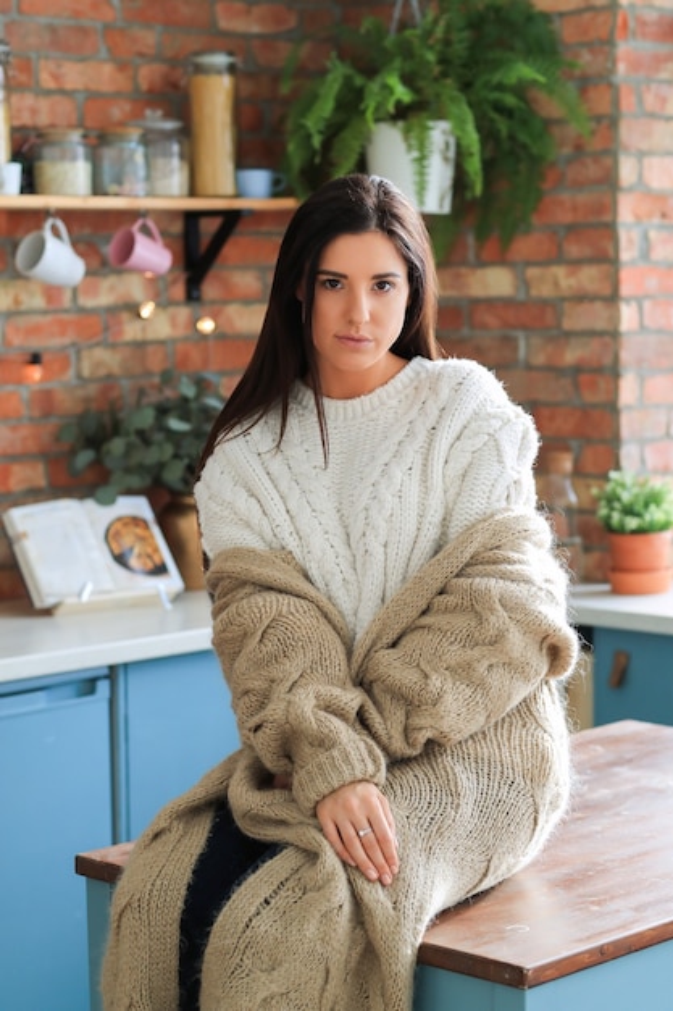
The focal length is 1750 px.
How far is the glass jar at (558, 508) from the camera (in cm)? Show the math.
Edges: (559, 448), (573, 582)
Real span ≈ 28.0 cm
Span in pixels = √((573 - 559)² + (582 - 448)²) = 135 px
Depth = focal length · real span / span in pixels = 1750 · 28.0 / 135 = 363.0 cm
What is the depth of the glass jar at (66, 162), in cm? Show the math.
Edges: (62, 129), (62, 195)
Real span ≈ 13.1 cm
Span in pixels = 195 - 129 = 66 px
Depth = focal length · real span / span in pixels = 1750 · 13.1 / 66 = 347.3 cm
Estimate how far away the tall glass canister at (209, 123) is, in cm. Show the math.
Edges: (212, 51), (211, 196)
Real span ≈ 30.3 cm
Span in pixels = √((212 - 211)² + (196 - 51)²) = 145 px
Depth = focal length · real span / span in pixels = 1750 · 30.3 / 145 = 365.7 cm
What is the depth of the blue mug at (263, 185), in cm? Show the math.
Edges: (235, 182), (285, 182)
Real span ≈ 10.5 cm
Span in pixels = 285 - 235 = 50 px
Depth = focal length · real span / span in pixels = 1750 · 10.5 / 50 = 367.5 cm
